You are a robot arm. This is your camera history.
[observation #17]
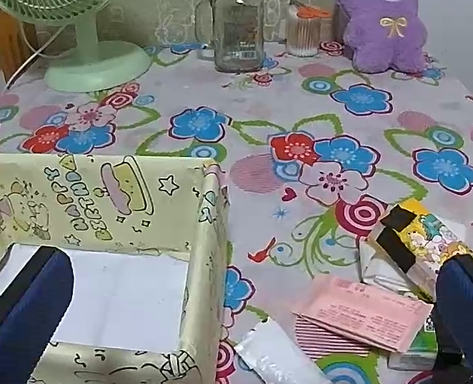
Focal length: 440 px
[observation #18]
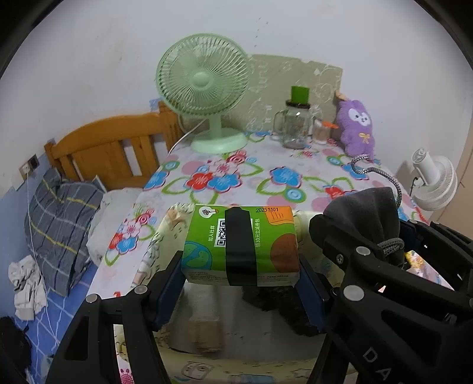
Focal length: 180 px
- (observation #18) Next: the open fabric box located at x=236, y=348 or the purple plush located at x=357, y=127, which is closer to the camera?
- The open fabric box
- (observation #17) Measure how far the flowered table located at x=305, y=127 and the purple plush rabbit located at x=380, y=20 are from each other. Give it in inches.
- 9.5 inches
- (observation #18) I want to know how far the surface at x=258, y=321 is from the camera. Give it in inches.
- 6.9 inches
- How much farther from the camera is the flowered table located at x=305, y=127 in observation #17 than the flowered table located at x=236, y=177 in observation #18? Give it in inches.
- 4.3 inches
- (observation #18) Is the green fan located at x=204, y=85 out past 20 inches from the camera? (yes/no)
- No
